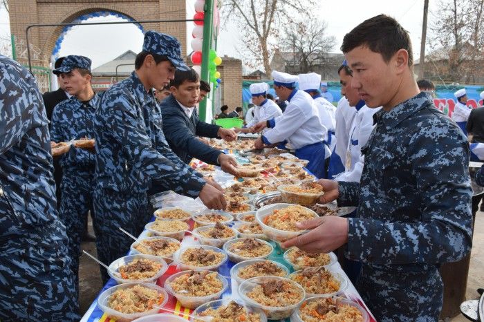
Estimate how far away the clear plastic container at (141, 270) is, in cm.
171.8
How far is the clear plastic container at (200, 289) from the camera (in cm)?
146.4
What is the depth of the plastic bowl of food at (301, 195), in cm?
234.6
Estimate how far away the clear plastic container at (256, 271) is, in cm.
174.2
